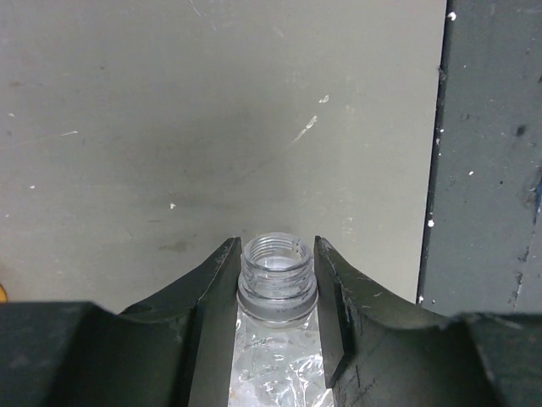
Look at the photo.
1. What's the camera depth reading for the surface at (2, 231)? A rough figure will do.
16 centimetres
2. Please tell me the depth of the surface at (454, 88) as seen from the camera. A rough figure will do.
16 centimetres
3. Estimate how far from the lens the surface at (174, 125) is. A rough figure will do.
15 centimetres
4. Any idea how far the surface at (454, 88) is from the surface at (174, 125)? A rough figure will do.
13 centimetres
